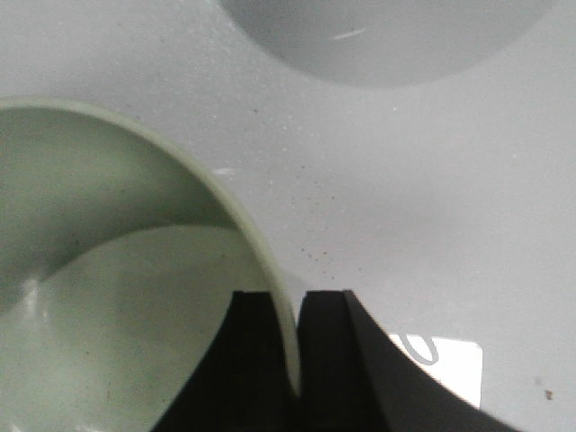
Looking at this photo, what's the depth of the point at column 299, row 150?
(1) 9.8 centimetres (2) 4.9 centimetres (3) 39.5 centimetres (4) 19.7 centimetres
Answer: (4) 19.7 centimetres
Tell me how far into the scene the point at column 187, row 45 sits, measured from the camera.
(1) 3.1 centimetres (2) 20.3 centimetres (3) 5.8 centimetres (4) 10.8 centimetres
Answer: (2) 20.3 centimetres
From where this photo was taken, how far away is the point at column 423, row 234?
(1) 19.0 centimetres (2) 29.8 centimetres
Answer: (1) 19.0 centimetres
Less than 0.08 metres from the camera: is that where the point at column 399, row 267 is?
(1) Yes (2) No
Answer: (2) No
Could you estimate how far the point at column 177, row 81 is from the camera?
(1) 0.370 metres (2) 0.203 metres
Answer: (2) 0.203 metres
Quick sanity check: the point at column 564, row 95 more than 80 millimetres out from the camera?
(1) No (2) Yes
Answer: (2) Yes
